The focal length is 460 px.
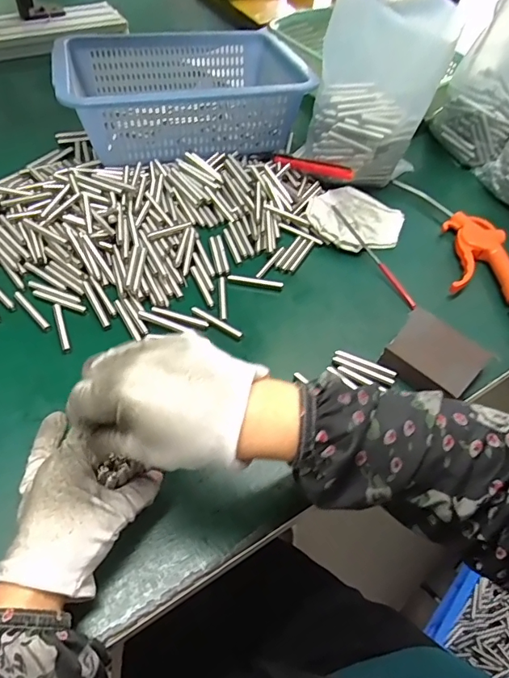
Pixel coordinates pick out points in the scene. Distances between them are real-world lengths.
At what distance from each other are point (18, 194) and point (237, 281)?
10.88 inches

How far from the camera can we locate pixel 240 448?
246mm

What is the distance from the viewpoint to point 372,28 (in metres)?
0.51

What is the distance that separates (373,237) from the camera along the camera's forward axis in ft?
1.81

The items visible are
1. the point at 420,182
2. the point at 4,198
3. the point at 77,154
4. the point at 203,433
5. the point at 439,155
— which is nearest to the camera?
the point at 203,433

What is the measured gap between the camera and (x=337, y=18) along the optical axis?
52.3 cm

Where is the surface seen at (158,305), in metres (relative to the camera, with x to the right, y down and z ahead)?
(-0.095, -0.033, 0.462)

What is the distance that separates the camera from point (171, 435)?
0.809 feet

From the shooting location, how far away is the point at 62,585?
0.869ft

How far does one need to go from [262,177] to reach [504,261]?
0.980 feet

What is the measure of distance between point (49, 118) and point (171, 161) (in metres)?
0.27

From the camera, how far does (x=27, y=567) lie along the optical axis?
26.2cm

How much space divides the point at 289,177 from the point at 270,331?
25.8cm

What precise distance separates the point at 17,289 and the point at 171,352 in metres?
0.28

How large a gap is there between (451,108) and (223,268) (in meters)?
0.43

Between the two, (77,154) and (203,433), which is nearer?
(203,433)

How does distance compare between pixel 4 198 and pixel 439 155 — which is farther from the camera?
pixel 439 155

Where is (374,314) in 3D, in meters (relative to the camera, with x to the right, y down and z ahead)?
(0.125, -0.026, 0.483)

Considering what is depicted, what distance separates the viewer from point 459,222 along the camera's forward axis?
0.57 meters

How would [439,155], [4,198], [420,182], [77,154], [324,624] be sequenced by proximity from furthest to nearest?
[420,182] > [439,155] > [77,154] > [4,198] > [324,624]

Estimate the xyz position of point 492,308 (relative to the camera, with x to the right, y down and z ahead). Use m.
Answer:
(0.265, -0.034, 0.516)

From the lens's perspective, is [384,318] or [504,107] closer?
[384,318]

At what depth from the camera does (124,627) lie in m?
0.30
